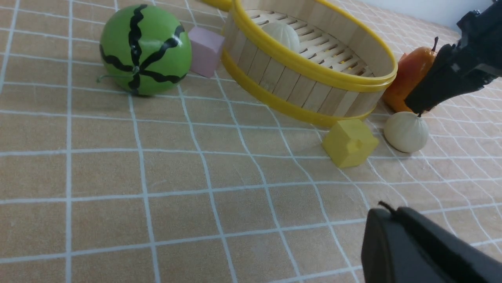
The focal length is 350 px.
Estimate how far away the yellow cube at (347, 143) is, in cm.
35.0
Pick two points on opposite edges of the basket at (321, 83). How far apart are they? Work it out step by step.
True span ≈ 19.8 cm
Opposite edges: (229, 13), (377, 100)
Apparent span = √((377 - 229)² + (100 - 13)²) = 172 px
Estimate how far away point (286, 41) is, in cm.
38.4
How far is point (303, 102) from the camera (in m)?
0.38
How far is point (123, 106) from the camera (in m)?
0.32
